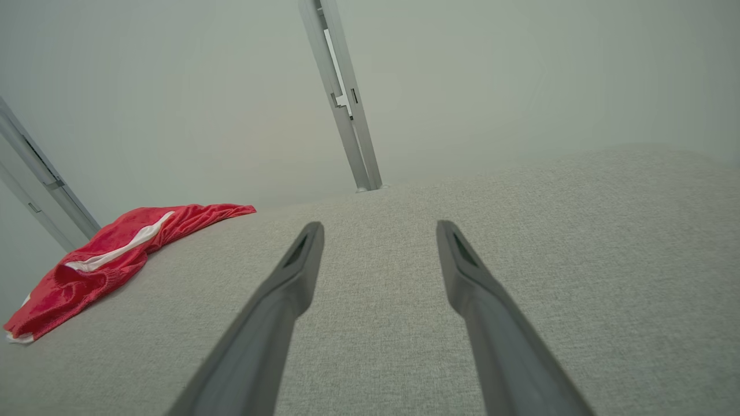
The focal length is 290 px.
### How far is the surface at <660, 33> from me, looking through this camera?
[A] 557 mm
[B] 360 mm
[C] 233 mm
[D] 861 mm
[A] 557 mm

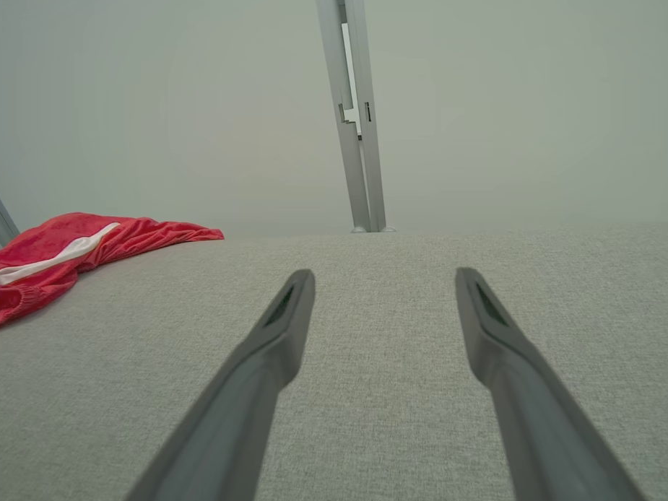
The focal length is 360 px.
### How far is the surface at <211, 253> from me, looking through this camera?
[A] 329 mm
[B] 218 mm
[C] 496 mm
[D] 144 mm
[C] 496 mm

